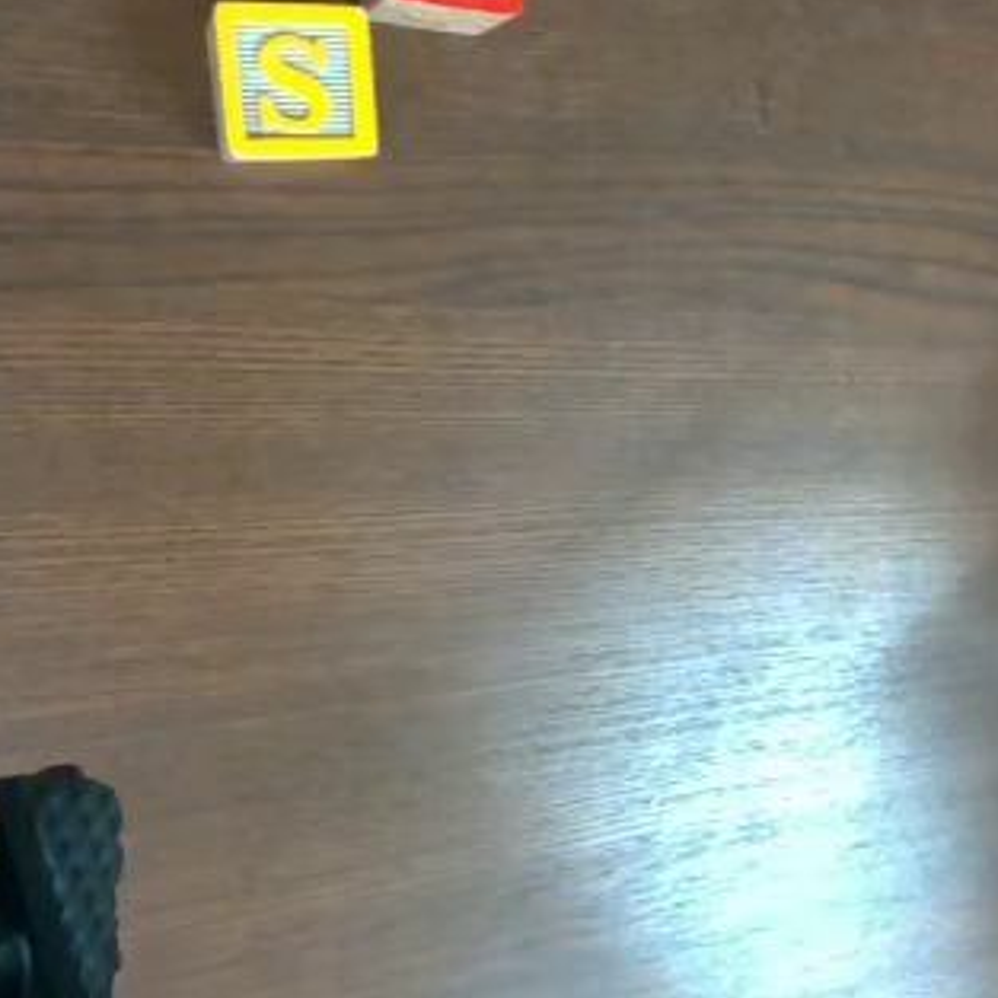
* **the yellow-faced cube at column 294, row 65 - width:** 31mm.
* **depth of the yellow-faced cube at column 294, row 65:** 211mm.
